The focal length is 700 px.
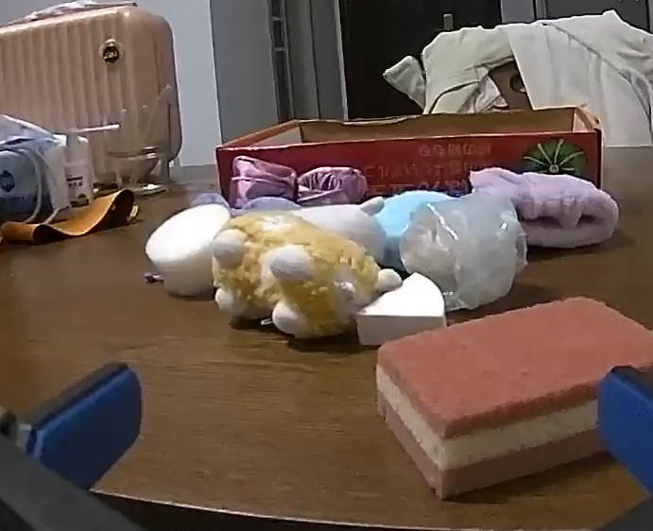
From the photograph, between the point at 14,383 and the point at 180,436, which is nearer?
the point at 180,436

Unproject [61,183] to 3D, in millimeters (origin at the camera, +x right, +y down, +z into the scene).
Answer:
(-296, -87, 743)

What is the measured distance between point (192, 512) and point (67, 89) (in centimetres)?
76.1

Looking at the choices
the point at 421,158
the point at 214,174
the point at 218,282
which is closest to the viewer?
the point at 218,282

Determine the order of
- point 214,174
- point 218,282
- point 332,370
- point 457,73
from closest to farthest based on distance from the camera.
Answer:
point 332,370, point 218,282, point 214,174, point 457,73

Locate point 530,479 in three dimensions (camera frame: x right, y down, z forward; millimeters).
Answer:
(67, 73, 222)

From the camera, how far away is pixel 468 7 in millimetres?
4696

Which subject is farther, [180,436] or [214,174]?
[214,174]

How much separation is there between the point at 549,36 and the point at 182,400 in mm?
1272

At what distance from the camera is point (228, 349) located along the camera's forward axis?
36.4 cm

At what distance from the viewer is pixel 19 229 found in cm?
63.0

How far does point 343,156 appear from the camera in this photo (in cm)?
57.2

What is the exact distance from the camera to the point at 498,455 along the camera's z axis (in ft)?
0.71

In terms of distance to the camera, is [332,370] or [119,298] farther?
[119,298]

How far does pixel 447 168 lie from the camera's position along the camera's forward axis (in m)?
0.55

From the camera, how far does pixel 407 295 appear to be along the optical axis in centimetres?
34.5

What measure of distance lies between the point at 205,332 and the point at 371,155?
0.797 ft

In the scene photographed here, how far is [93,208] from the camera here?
697 millimetres

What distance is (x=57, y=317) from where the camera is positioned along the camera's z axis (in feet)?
1.40

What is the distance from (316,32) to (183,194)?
4.10m

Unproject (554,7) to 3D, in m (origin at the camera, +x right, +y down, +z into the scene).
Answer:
(1.060, -1.202, 3.013)

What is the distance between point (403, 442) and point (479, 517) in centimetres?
4.9

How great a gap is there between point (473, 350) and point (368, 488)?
0.06 m
